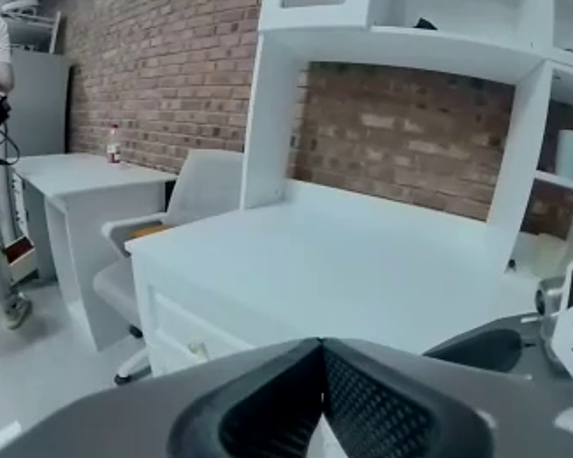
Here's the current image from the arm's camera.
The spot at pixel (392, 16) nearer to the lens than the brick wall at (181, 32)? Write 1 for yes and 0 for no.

1

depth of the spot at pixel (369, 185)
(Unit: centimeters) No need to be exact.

The spot at pixel (369, 185) is at a depth of 90 cm.

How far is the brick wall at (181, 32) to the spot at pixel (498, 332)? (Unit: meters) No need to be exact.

The brick wall at (181, 32) and the spot at pixel (498, 332) are 1.63 m apart.

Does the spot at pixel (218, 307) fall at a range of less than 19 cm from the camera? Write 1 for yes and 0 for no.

0

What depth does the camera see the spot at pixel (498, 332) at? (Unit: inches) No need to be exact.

The spot at pixel (498, 332) is at a depth of 6 in.

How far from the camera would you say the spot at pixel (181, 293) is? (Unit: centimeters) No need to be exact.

The z-distance from the camera to the spot at pixel (181, 293) is 44 cm.

